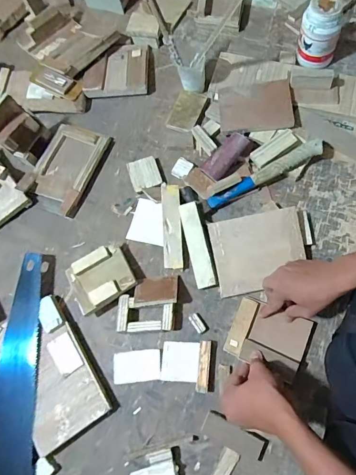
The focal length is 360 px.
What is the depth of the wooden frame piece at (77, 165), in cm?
72.7
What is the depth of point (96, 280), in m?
0.620
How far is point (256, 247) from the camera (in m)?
0.638
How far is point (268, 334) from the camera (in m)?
0.590
